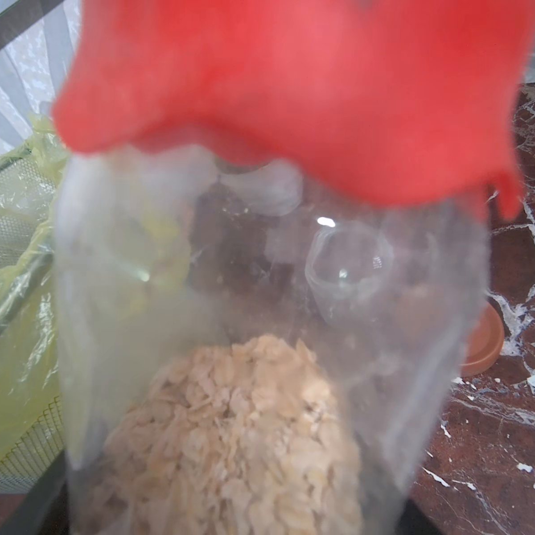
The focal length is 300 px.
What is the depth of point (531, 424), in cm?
24.4
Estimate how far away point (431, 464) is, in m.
0.256
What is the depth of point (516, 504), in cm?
22.4
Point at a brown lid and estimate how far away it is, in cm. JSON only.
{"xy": [486, 337], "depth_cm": 27.5}
